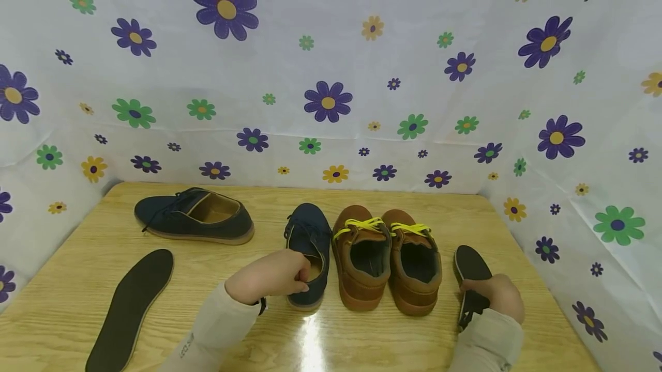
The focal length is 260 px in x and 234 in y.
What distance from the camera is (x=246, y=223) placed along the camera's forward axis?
565mm

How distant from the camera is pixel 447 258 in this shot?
58.6cm

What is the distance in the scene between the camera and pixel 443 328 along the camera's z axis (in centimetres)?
47.9

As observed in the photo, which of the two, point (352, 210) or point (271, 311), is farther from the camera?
point (352, 210)

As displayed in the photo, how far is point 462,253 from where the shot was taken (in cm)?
60.3

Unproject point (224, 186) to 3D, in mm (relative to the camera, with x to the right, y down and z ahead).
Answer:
(-311, 2, 702)

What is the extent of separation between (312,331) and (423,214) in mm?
407

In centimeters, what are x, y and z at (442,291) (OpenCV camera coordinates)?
(20.5, 23.9, 53.8)

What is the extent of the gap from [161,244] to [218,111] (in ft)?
1.07

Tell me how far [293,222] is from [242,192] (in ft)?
0.76

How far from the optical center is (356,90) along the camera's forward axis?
0.54 meters

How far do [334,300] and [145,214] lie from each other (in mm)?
431

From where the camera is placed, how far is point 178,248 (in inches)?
21.19

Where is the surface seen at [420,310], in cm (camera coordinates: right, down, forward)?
(13.9, 24.6, 46.8)

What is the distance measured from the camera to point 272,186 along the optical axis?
71.2cm

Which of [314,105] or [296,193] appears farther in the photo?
[296,193]

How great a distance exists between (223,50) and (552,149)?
67.7 cm

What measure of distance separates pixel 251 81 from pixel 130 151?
349 millimetres

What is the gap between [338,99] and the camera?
1.785 ft

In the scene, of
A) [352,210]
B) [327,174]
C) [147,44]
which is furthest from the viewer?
[327,174]

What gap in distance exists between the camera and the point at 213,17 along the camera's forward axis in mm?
430

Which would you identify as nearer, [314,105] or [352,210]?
[314,105]

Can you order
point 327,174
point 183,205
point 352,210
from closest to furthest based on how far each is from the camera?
point 183,205
point 352,210
point 327,174
